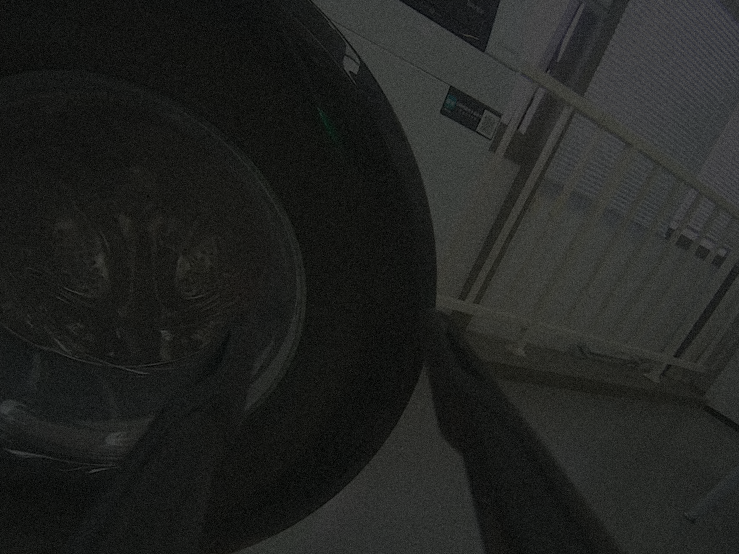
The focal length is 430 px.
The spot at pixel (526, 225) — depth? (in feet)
5.4
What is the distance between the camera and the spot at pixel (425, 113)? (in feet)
1.2
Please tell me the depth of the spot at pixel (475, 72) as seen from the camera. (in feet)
1.3
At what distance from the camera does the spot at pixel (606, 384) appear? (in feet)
6.5
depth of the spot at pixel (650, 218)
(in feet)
5.9
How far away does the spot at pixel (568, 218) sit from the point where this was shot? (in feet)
5.5
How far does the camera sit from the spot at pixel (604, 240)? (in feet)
5.8
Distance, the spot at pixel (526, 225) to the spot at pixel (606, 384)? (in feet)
2.9
